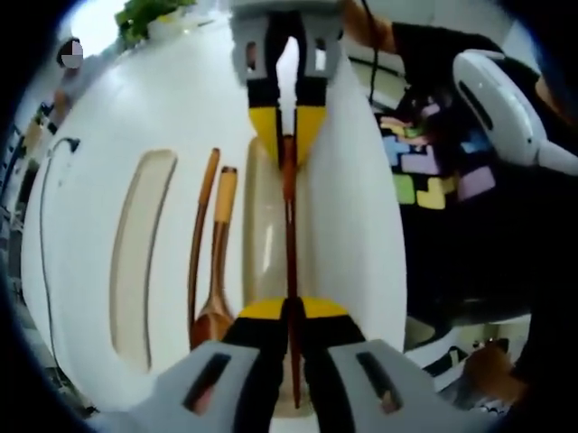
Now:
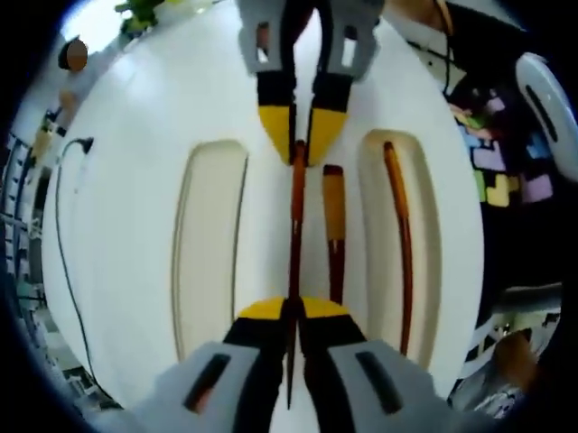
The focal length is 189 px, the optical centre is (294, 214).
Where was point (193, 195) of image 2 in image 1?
[137, 192]
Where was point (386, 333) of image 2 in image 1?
hidden
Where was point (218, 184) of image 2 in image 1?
[152, 184]
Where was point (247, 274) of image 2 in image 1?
[158, 250]
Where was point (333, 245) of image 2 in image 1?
[216, 230]
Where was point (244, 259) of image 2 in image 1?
[158, 239]
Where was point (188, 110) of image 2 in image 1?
[147, 128]
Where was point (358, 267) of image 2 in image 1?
[237, 252]
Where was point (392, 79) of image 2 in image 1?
hidden
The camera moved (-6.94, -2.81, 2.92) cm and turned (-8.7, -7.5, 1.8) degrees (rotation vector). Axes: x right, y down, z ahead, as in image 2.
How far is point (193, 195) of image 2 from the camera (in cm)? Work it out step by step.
Match in image 1: (137, 192)
Lens distortion: too large to triangulate
Depth by eye ≈ 14.1 cm
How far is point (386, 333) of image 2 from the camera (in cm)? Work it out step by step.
Match in image 1: hidden, so can't triangulate
Depth by eye ≈ 11.0 cm
